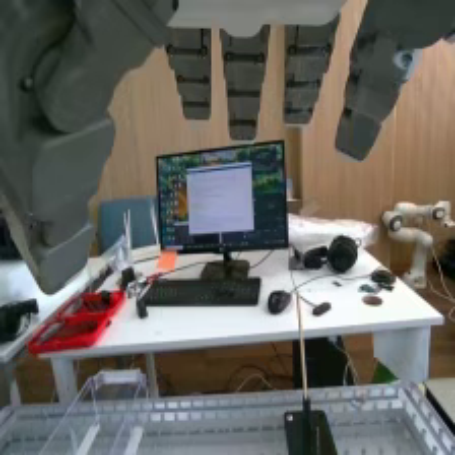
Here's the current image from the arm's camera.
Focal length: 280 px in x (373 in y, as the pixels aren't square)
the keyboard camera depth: 105.6 cm
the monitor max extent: 52.8 cm
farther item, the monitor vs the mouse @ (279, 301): the monitor
